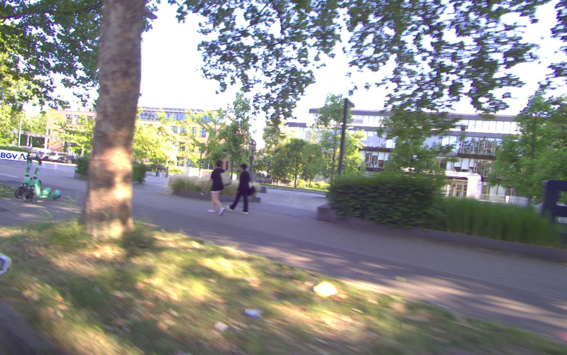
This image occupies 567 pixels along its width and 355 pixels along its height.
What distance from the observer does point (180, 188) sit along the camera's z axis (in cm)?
1319

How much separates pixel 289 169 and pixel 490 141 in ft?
137

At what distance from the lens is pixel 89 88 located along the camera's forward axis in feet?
35.9

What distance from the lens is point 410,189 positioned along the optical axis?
8.20 meters

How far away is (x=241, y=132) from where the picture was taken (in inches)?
781

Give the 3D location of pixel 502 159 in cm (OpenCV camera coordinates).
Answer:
(1380, -158, 1849)

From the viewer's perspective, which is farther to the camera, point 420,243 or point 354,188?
point 354,188

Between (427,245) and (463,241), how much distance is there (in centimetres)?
110

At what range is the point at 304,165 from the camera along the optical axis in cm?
3140

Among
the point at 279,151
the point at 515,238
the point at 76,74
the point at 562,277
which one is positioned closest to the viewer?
the point at 562,277

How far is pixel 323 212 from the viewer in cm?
957

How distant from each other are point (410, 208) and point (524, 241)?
105 inches

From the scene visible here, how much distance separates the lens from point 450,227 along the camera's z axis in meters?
7.87

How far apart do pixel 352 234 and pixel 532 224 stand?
426cm

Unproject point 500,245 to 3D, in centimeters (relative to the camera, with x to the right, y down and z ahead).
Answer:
(529, 142, 716)

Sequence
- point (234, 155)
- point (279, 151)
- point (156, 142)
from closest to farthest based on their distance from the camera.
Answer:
1. point (234, 155)
2. point (279, 151)
3. point (156, 142)

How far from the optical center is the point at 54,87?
35.3 feet

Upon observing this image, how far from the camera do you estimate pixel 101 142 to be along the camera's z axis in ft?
13.7

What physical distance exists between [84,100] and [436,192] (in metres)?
12.8

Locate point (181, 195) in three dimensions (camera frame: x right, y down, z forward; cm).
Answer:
(-466, 43, 1314)

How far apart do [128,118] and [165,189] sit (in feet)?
42.1

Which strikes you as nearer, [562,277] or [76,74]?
[562,277]

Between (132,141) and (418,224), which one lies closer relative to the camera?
(132,141)
